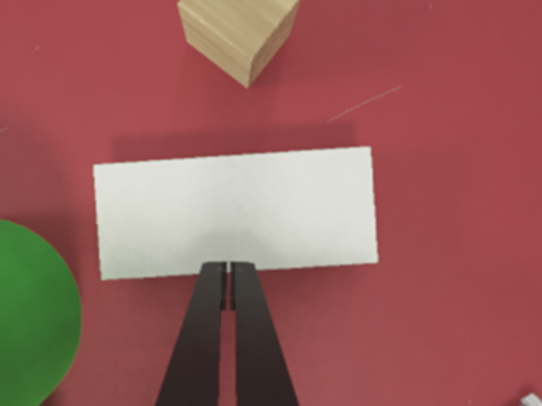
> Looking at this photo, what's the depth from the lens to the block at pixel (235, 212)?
The block at pixel (235, 212) sits about 17.7 cm away.
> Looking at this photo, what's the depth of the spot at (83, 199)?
The spot at (83, 199) sits about 19.8 cm away.
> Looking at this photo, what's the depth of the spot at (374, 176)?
The spot at (374, 176) sits about 21.0 cm away.
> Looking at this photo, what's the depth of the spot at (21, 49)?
The spot at (21, 49) sits about 19.7 cm away.
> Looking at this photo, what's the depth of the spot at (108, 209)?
The spot at (108, 209) sits about 17.3 cm away.
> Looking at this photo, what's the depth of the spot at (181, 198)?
The spot at (181, 198) sits about 17.5 cm away.
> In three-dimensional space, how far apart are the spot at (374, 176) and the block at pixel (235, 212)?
~7.0 cm
